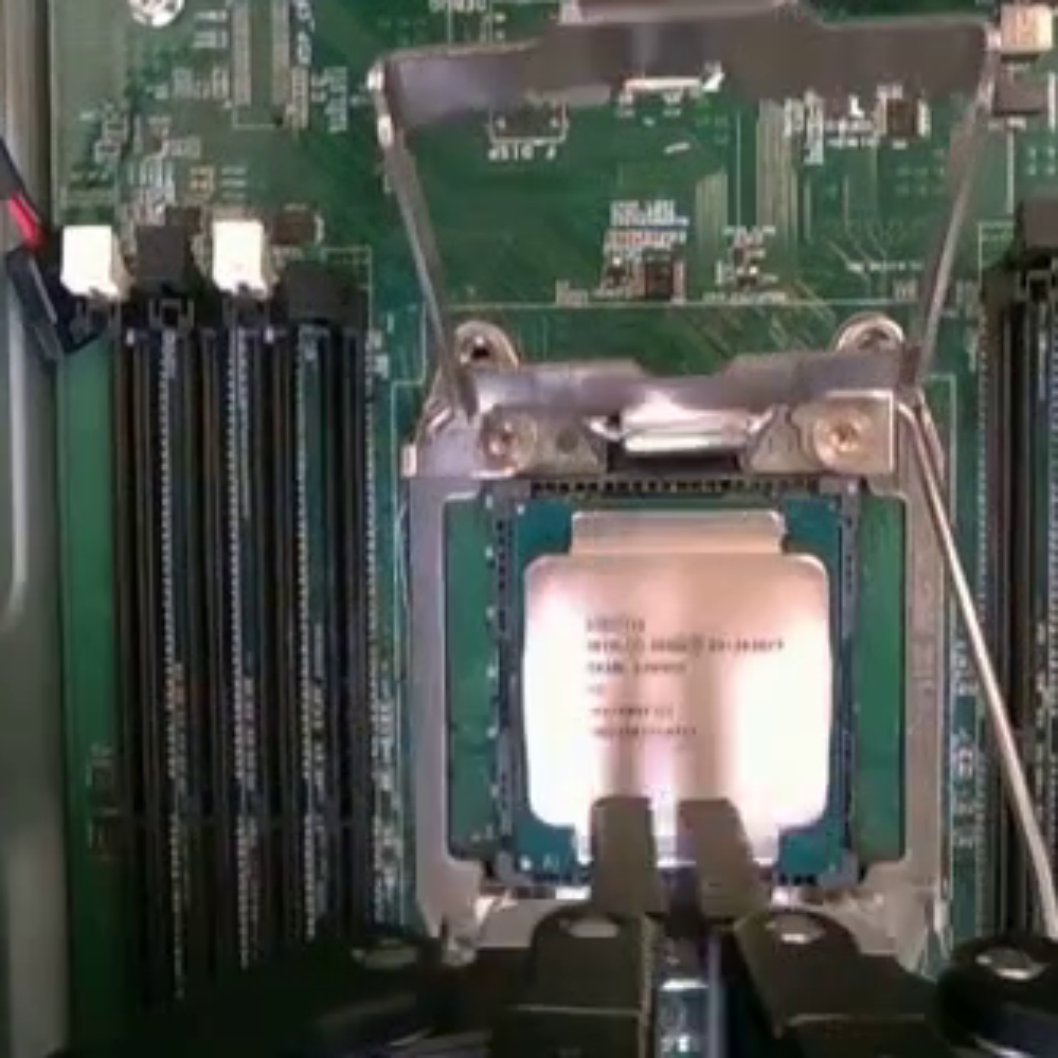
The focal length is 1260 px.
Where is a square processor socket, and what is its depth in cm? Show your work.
Location: (678, 671)
Opposite edges: (522, 686), (834, 686)
Span in the image = 834 - 522 = 312 px
Physical span ≈ 4.3 cm
Distance from the camera = focal length × physical span / span in the image = 1260 × 4.3 / 312 = 17.4 cm
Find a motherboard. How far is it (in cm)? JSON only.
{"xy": [529, 201], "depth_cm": 18.1}
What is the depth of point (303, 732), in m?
0.184
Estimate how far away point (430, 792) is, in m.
0.184
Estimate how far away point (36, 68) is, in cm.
18.2
